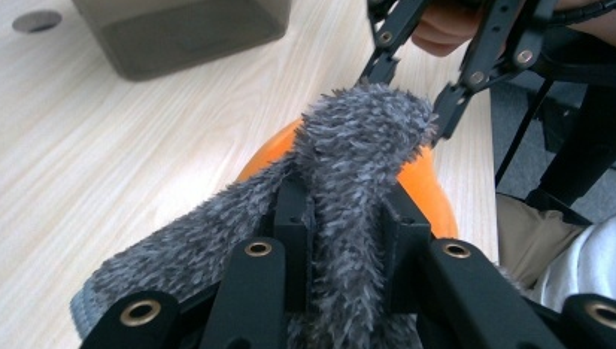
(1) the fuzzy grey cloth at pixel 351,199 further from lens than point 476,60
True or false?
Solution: false
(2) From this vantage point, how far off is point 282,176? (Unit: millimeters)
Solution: It's about 105 mm away.
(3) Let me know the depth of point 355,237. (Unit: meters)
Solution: Somewhere near 0.08 m.
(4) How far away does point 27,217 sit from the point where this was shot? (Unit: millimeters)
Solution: 234 mm or so.
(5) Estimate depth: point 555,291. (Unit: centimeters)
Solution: I'd estimate 30 cm.
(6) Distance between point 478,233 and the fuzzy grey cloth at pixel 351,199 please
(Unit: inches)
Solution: Around 8 in.
